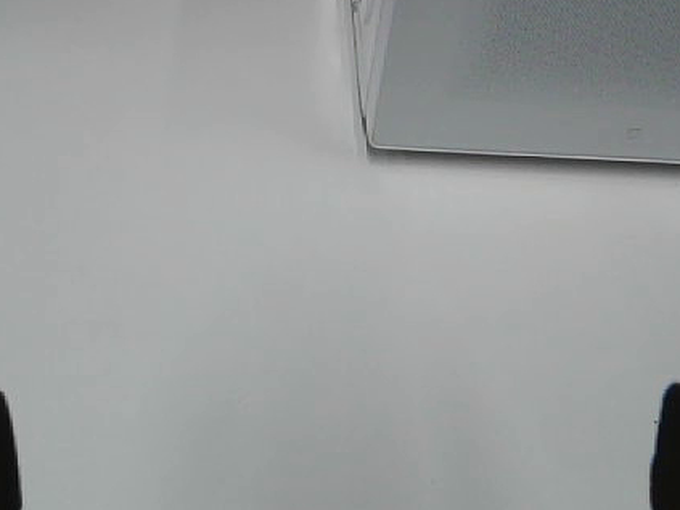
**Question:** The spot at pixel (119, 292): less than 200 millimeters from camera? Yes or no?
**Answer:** no

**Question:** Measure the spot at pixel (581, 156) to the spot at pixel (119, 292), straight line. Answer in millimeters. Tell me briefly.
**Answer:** Approximately 312 millimeters.

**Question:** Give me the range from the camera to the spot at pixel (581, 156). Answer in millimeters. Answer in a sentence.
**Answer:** The spot at pixel (581, 156) sits about 535 millimeters away.

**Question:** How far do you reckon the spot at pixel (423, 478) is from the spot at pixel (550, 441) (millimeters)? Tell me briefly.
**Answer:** Close to 70 millimeters.

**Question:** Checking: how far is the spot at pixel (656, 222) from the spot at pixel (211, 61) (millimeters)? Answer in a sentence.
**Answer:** My estimate is 331 millimeters.

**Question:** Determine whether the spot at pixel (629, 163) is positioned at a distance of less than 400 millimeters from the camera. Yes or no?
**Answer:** no

